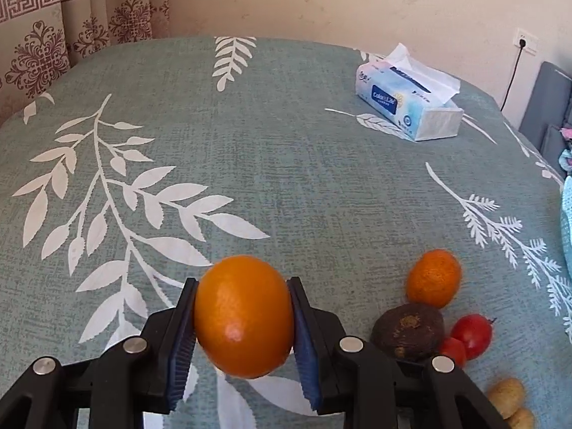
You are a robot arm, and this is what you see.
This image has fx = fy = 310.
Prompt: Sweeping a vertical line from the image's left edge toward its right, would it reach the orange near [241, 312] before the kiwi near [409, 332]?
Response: Yes.

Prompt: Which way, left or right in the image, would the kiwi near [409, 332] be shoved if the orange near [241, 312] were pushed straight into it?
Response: Right.

